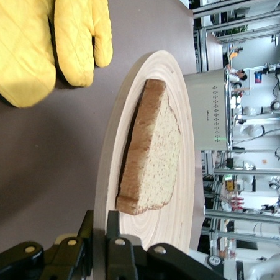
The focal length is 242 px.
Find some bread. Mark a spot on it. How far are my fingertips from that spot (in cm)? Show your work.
Where the fingertips would meet: pixel (101, 233), depth ≈ 16.4 cm
Bread: pixel (153, 158), depth ≈ 20.6 cm
Forward = object depth - fingertip depth = 20.6 - 16.4 = 4.2 cm
Right of the fingertips ≈ 4.1 cm
Down from the fingertips ≈ -4.9 cm
Distance = √(forward² + right² + down²) = √(4.2² + 4.1² + (-4.9)²) = 7.6 cm
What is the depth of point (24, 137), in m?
0.249
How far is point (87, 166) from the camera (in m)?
0.353
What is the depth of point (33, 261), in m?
0.106
